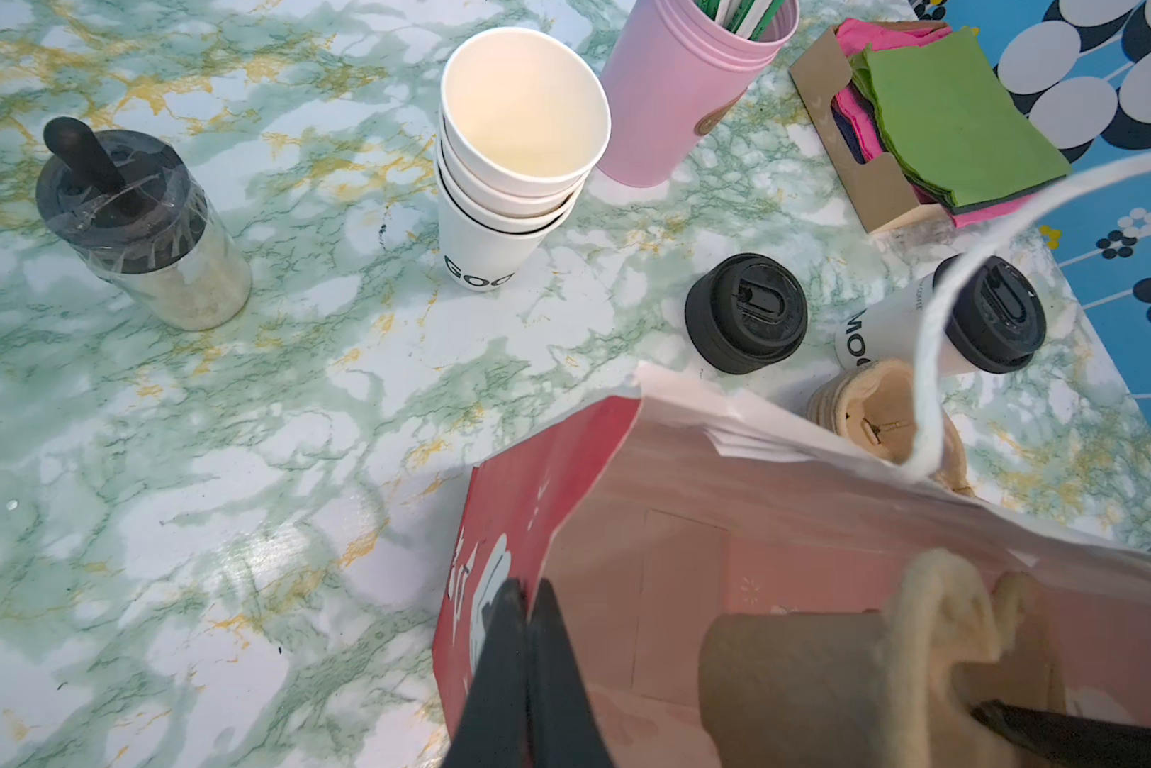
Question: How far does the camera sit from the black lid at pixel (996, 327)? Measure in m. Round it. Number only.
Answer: 0.34

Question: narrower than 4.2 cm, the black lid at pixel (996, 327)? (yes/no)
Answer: no

